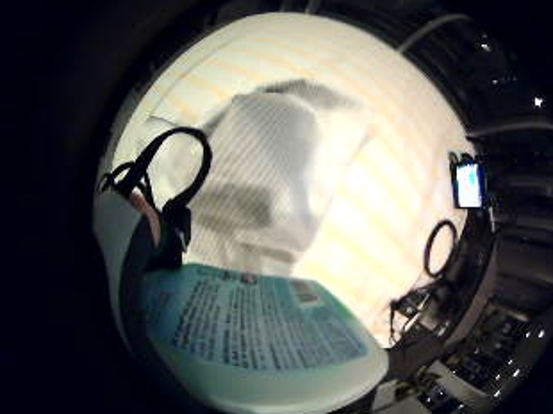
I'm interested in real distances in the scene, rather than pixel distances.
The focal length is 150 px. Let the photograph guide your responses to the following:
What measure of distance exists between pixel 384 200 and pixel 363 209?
0.149ft

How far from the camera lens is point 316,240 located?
213mm

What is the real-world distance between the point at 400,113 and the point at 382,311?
17.76 inches

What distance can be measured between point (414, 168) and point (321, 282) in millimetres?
283

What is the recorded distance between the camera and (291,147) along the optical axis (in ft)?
0.598

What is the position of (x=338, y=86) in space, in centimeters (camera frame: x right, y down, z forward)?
(9.5, -23.5, 20.1)

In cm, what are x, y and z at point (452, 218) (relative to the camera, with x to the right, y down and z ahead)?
(42.7, 2.8, 17.0)

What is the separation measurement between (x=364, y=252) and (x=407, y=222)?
10.8cm

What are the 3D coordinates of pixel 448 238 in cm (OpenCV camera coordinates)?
(42.5, 8.3, 17.7)

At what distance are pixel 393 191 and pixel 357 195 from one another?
0.074 meters

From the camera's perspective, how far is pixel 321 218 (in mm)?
202

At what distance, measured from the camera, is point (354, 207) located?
204 mm

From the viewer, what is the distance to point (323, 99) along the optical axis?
0.177 metres

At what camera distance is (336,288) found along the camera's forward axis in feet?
0.701

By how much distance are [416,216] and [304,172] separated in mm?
238

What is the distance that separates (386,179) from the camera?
19.5 centimetres

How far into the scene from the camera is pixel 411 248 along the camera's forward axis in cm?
19.3

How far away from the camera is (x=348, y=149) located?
18.6 centimetres
